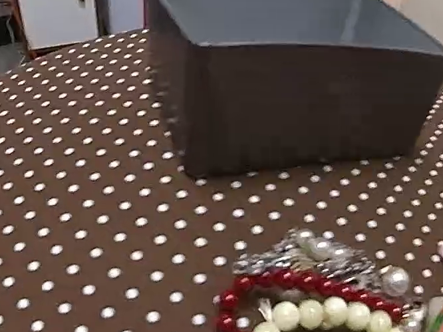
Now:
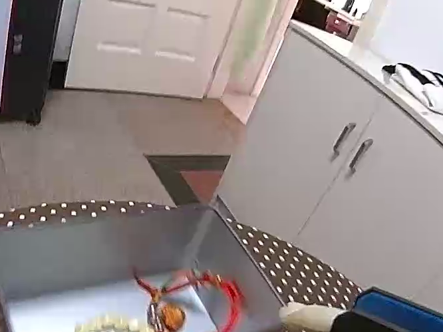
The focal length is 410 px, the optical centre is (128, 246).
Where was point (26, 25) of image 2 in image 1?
out of view
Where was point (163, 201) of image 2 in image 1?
hidden
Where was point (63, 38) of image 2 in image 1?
out of view
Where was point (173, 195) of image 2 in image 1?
hidden
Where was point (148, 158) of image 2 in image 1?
hidden
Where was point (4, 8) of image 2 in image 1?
out of view
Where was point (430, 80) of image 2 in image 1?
out of view
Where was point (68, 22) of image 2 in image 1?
out of view
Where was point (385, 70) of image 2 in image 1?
out of view
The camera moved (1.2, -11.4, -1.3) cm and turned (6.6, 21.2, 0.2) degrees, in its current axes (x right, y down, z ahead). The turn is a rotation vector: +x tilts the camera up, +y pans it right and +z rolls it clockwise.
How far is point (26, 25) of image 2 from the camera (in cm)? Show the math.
In image 1: out of view, so can't triangulate
Depth by eye ≈ 133.9 cm
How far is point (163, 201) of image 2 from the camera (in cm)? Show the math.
In image 1: hidden, so can't triangulate
Depth by eye ≈ 153.8 cm
